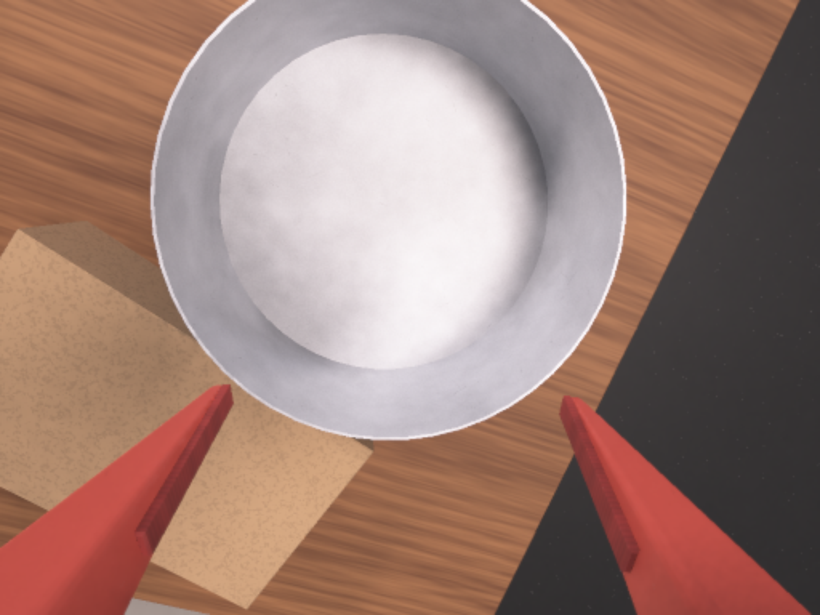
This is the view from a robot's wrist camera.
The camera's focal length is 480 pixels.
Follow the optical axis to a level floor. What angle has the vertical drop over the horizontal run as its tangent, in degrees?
75°

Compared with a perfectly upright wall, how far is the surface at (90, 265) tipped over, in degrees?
1°

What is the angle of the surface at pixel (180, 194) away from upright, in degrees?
1°

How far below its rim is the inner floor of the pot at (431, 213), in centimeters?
8 centimetres

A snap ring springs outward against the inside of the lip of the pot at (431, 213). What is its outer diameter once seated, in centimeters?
19 centimetres

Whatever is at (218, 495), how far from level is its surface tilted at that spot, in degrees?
0°

